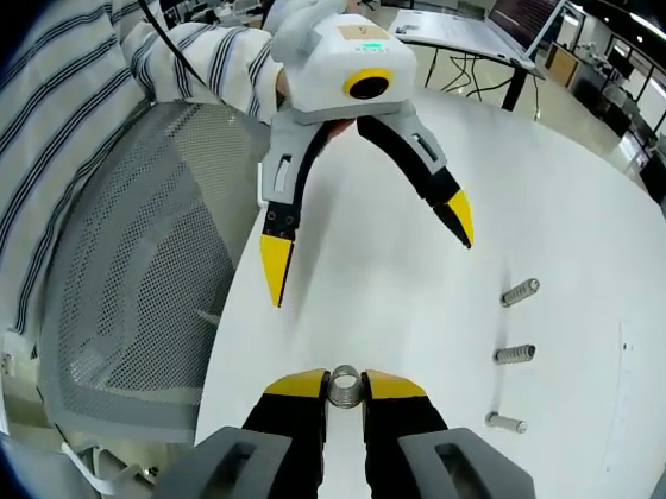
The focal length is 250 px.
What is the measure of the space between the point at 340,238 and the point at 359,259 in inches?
1.29

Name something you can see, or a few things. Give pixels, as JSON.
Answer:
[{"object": "spring", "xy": [345, 389]}]

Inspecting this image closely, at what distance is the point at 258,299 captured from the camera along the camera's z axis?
0.822 feet

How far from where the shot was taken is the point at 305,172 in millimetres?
163

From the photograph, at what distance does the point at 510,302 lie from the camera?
210 millimetres

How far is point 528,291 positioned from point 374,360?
0.529ft

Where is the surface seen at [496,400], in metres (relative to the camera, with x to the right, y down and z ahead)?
(0.164, 0.150, 0.179)

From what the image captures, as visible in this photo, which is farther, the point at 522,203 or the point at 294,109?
the point at 522,203

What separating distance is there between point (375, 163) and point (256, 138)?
0.570 ft

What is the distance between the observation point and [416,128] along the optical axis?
0.546 feet

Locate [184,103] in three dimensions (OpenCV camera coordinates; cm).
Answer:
(-18.1, -18.0, 23.1)

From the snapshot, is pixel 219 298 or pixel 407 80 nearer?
pixel 407 80

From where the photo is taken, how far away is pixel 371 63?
0.098m

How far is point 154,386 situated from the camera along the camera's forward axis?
0.183 meters

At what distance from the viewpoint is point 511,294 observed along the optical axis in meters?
0.207

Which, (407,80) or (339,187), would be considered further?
(339,187)

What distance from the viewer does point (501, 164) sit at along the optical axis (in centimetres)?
31.5

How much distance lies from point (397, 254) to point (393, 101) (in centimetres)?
16.1
